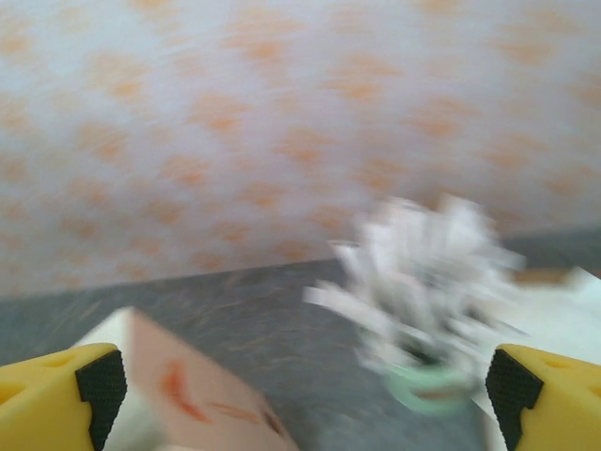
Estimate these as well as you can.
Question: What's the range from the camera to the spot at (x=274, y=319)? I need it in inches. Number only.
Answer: 20.9

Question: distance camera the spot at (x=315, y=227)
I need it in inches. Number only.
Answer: 20.0

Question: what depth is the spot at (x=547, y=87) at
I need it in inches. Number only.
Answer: 13.0

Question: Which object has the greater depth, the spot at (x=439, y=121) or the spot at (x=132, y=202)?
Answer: spot at (x=132, y=202)

